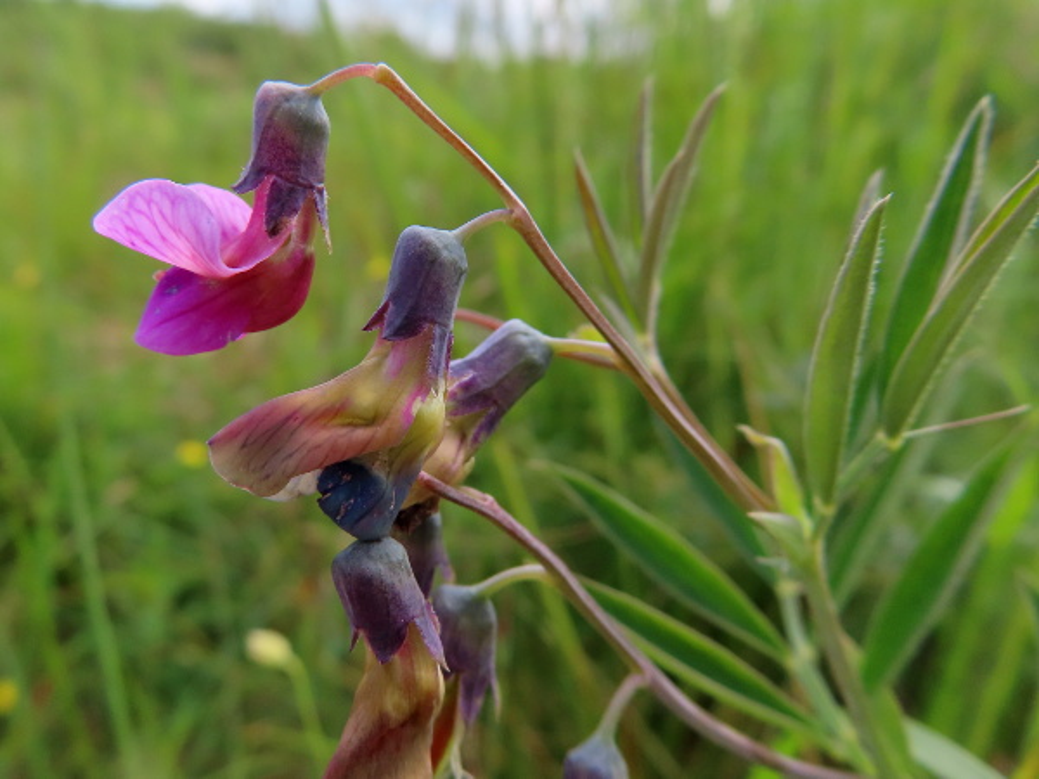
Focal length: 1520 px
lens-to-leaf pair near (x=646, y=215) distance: 5.3 inches
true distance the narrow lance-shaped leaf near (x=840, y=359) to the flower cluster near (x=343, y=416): 1.6 inches
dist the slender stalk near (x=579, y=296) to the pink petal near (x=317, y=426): 0.8 inches
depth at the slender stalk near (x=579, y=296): 4.2 inches
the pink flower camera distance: 4.1 inches
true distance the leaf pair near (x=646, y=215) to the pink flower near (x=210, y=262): 1.7 inches
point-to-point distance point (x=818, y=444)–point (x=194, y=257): 2.0 inches
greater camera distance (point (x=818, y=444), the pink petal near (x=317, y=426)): point (x=818, y=444)
